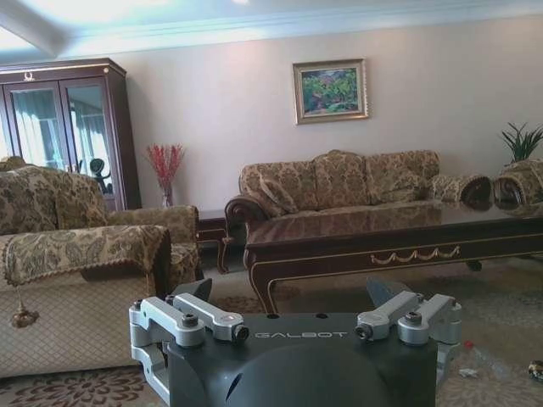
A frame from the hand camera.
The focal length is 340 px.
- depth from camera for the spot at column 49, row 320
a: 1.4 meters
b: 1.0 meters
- a
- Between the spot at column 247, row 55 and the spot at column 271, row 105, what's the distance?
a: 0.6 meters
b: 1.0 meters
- a
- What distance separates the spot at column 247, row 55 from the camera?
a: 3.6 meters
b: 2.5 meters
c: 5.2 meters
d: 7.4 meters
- a
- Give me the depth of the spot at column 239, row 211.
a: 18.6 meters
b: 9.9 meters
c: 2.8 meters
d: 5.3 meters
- c
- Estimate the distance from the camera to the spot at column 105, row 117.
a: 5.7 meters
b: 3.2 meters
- b
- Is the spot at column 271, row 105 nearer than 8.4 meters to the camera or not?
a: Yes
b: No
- a
